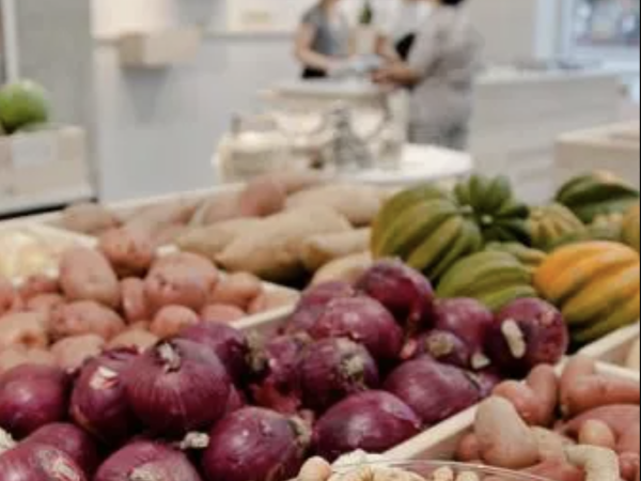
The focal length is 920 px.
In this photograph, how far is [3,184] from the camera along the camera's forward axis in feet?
7.70

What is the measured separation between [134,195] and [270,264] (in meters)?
3.89

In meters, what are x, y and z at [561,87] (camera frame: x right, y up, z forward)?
(1.35, 0.86, 5.16)

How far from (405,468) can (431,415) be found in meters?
0.34

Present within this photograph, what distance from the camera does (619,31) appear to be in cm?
609

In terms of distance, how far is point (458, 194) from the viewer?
5.20ft

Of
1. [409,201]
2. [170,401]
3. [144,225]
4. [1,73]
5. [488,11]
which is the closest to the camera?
[170,401]

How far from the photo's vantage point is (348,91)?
4402 mm

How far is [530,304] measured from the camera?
3.78ft

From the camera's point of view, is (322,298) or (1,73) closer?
(322,298)

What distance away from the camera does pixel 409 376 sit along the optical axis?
998 mm

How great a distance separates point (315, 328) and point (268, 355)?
3.0 inches

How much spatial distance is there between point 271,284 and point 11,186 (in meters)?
1.12

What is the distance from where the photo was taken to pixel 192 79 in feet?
18.1

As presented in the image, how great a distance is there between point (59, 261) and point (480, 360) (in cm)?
72

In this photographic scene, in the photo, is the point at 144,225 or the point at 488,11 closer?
the point at 144,225

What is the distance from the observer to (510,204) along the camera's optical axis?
1.54m

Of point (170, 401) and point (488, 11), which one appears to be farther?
point (488, 11)

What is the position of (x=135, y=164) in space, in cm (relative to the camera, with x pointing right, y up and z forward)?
(-107, 44, 535)

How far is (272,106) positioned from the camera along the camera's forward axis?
191 inches

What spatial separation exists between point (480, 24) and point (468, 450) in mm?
5657

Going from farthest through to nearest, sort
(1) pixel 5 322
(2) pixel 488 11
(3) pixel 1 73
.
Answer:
(2) pixel 488 11, (3) pixel 1 73, (1) pixel 5 322

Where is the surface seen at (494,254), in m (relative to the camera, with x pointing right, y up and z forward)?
(0.26, -0.02, 1.39)
